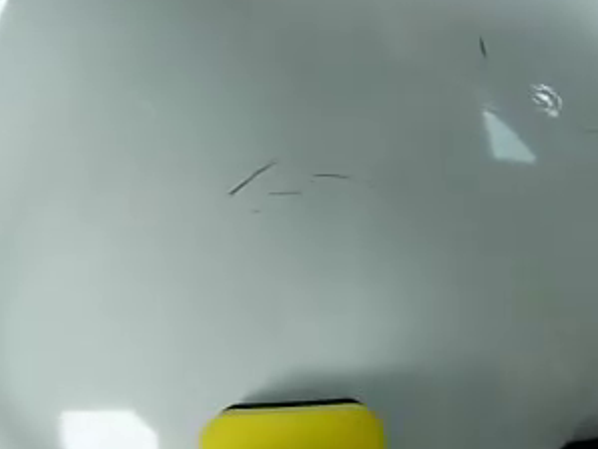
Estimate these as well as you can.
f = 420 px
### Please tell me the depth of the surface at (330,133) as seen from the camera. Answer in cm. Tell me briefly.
In camera coordinates, the surface at (330,133) has a depth of 16.2 cm.

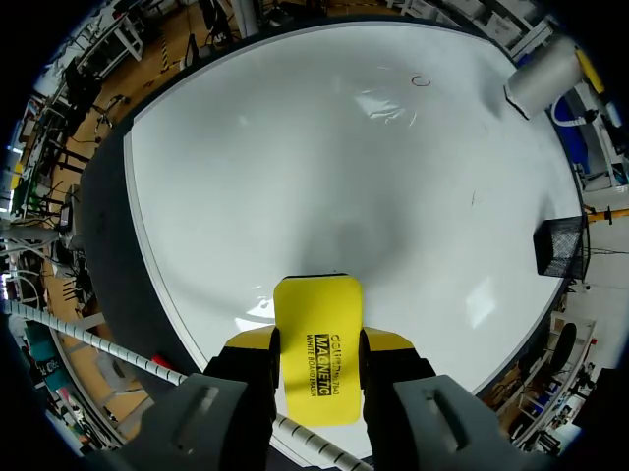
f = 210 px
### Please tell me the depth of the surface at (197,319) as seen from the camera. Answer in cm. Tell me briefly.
In camera coordinates, the surface at (197,319) has a depth of 16.6 cm.

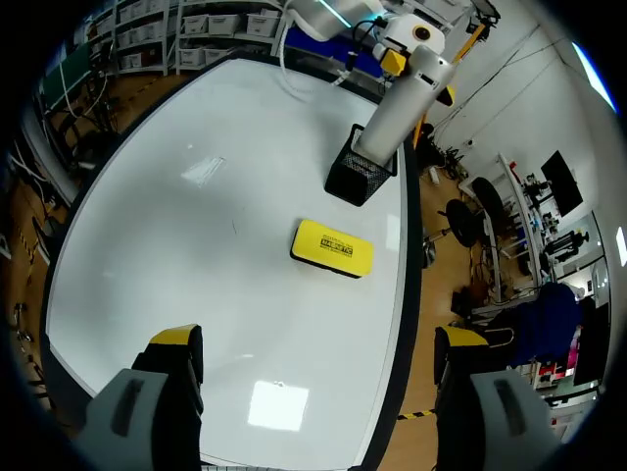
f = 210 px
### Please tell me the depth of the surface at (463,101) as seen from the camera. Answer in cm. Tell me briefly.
In camera coordinates, the surface at (463,101) has a depth of 152.1 cm.

